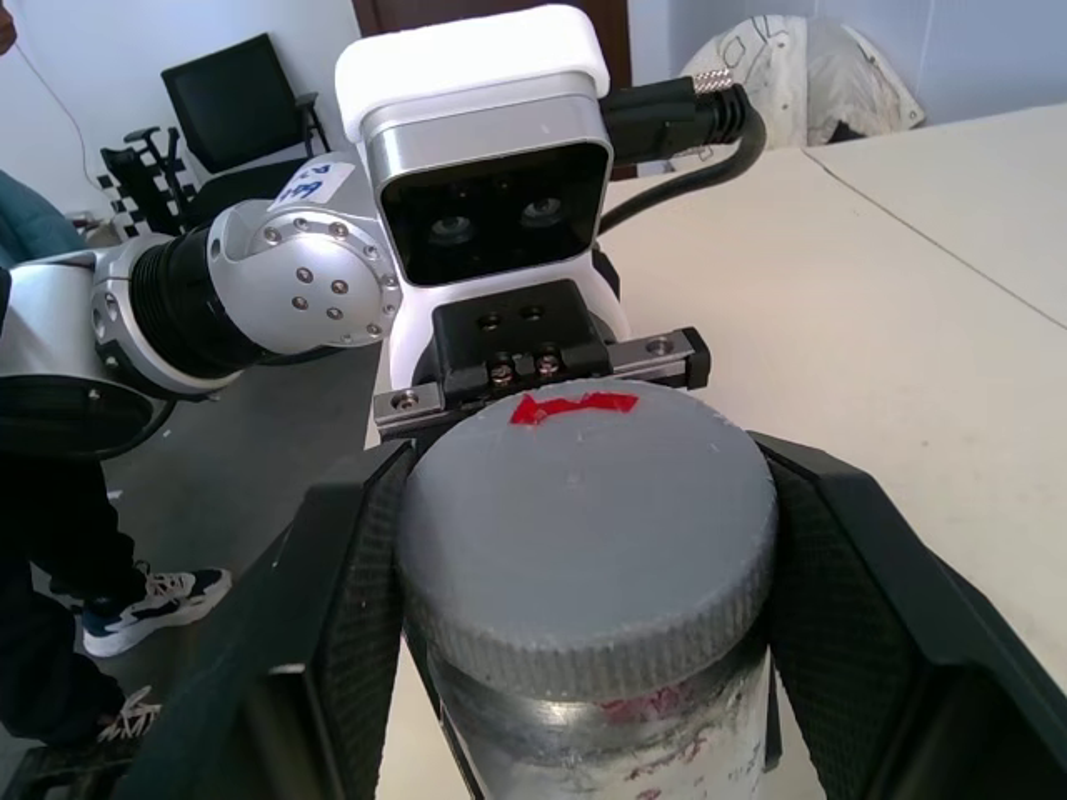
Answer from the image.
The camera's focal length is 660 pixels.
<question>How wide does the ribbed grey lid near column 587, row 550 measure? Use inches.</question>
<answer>1.8 in</answer>
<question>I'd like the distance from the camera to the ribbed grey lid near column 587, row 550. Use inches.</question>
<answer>3.0 in</answer>
